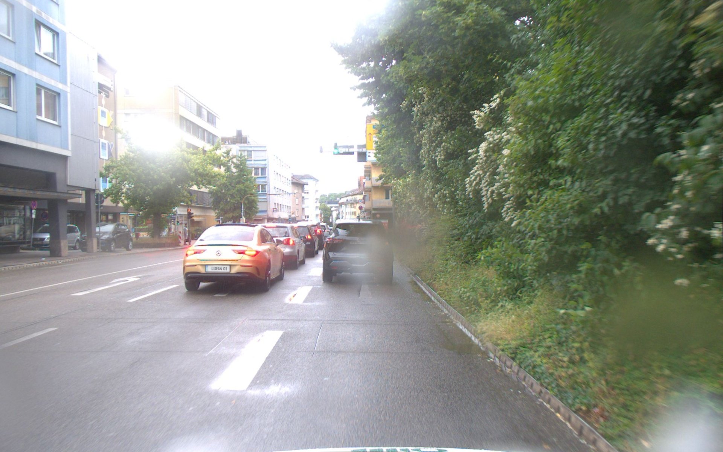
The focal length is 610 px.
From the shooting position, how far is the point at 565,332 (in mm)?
5572

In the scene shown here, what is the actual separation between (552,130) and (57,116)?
91.1 ft

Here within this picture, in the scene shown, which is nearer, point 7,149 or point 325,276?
point 325,276

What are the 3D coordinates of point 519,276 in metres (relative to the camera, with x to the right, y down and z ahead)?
(2.12, 0.72, 8.49)

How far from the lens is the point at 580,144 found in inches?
219

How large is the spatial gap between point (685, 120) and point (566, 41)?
132 centimetres

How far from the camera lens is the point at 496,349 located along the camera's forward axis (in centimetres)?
709

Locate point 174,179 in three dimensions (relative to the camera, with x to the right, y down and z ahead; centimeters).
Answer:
(-1359, -289, 4292)

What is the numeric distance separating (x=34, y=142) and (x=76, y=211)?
2224 cm

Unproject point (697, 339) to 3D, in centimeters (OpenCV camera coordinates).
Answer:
(248, 84, 457)

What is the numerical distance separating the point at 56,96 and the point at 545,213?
1122 inches

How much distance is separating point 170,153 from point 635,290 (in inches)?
1691

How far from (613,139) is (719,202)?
96cm

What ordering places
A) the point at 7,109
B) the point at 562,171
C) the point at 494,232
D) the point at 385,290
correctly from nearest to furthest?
the point at 562,171
the point at 494,232
the point at 385,290
the point at 7,109

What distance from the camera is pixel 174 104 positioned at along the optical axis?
77081 millimetres

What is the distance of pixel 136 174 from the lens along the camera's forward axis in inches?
1681

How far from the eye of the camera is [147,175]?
143 feet

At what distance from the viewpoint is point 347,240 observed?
14.8 meters

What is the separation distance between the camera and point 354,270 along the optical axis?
1474 centimetres

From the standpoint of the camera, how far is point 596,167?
5512mm

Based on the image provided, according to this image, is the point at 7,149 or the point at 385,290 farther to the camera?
the point at 7,149

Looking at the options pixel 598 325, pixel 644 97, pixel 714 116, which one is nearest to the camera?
pixel 714 116

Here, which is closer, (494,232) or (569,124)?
(569,124)
